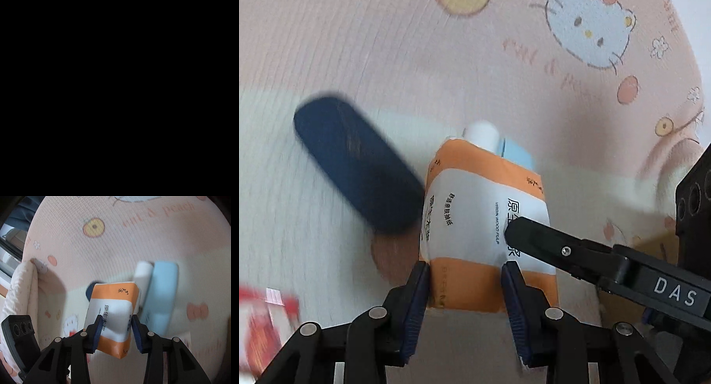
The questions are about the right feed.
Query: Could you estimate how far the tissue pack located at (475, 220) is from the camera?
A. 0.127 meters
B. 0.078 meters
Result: A.
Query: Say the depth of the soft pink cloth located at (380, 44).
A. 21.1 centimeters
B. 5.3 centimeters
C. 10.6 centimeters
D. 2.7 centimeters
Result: A.
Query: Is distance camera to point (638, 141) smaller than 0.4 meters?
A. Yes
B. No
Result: B.
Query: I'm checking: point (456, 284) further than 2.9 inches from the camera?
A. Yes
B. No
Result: A.
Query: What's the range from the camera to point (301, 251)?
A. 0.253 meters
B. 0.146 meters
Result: B.
